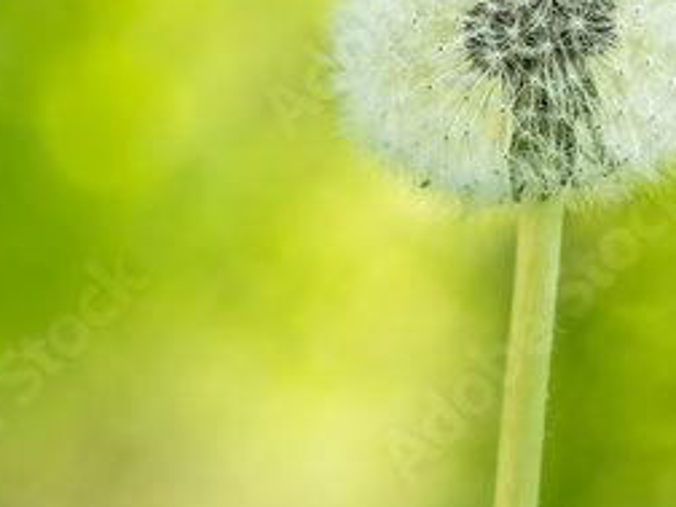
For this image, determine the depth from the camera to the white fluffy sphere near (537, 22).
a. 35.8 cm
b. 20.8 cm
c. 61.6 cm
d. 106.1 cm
b.
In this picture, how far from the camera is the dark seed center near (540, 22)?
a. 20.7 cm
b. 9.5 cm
a.
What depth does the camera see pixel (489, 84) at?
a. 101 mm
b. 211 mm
b.
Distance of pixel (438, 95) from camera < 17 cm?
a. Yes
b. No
b.
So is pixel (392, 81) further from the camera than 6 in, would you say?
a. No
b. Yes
b.
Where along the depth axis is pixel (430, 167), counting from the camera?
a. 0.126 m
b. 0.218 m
b.
